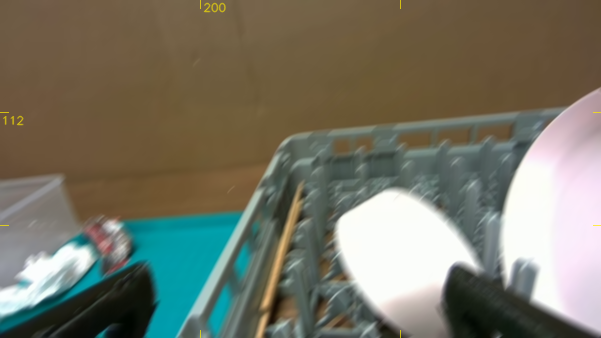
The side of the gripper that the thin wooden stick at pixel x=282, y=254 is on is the left.
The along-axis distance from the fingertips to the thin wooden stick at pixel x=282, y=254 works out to 19.1cm.
